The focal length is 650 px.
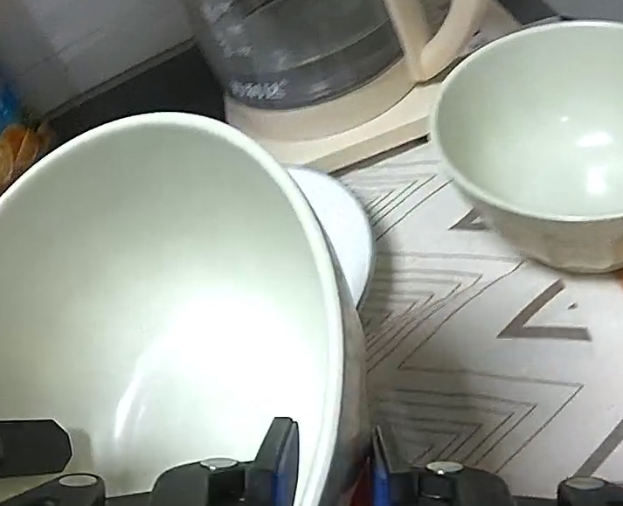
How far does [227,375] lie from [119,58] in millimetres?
450

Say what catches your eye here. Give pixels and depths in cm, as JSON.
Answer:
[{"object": "smaller green bowl", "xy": [584, 159], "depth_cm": 36.3}]

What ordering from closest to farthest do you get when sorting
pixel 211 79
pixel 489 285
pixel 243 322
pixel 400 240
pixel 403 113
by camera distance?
pixel 243 322 → pixel 489 285 → pixel 400 240 → pixel 403 113 → pixel 211 79

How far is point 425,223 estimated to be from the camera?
1.251 ft

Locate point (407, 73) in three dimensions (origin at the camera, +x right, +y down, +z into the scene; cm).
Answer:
(6.3, -11.9, 41.6)

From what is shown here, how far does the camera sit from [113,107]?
56.1cm

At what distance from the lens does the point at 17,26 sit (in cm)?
51.1

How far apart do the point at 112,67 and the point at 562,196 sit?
1.346 ft

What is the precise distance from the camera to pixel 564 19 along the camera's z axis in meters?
0.474

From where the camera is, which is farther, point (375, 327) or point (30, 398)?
point (375, 327)

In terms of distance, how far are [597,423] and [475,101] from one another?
0.185 meters

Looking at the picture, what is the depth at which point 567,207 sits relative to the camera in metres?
0.352

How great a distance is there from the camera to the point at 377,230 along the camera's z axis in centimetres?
39.0

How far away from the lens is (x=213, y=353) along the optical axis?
0.637 feet

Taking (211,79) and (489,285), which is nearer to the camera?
(489,285)

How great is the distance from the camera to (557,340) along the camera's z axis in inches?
11.88

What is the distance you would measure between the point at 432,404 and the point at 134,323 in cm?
16.4

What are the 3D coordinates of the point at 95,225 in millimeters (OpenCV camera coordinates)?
(-64, -8, 186)
